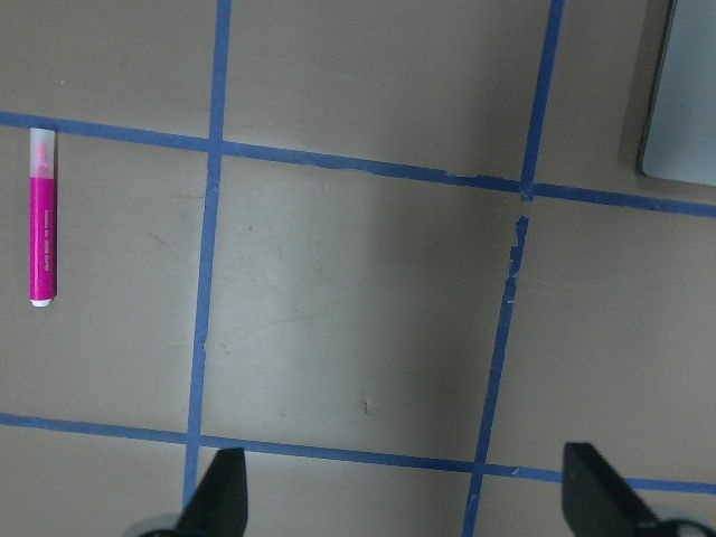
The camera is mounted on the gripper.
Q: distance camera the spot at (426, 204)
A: 403 millimeters
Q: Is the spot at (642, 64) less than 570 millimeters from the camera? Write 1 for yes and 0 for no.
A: 1
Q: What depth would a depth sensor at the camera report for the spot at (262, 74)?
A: 382 millimeters
